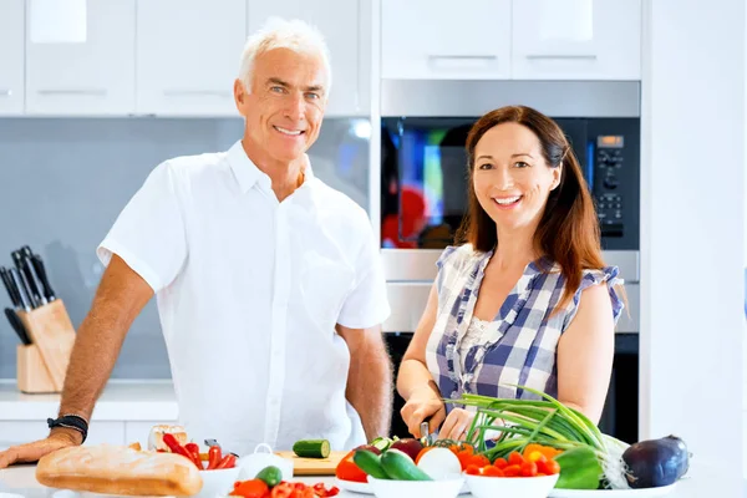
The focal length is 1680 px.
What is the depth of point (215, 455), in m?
2.341
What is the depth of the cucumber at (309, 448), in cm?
254.0
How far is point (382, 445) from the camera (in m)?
2.387
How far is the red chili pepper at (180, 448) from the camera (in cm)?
236.8
